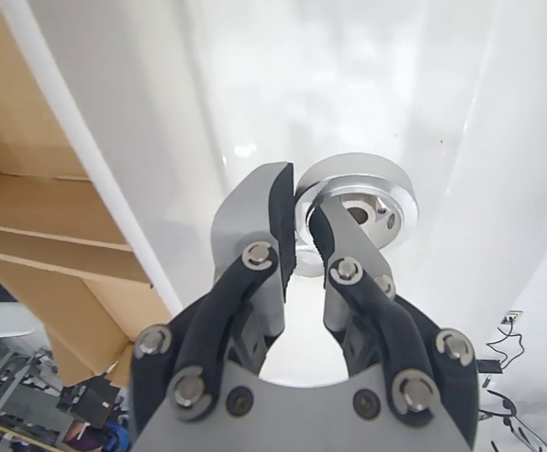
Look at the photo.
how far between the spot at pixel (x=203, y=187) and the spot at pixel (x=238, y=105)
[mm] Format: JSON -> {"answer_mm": 87}
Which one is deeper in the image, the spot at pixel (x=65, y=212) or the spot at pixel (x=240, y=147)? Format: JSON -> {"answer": "spot at pixel (x=65, y=212)"}
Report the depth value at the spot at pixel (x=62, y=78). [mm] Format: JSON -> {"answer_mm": 109}
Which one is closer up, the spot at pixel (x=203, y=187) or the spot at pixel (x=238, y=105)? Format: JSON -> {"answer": "spot at pixel (x=238, y=105)"}
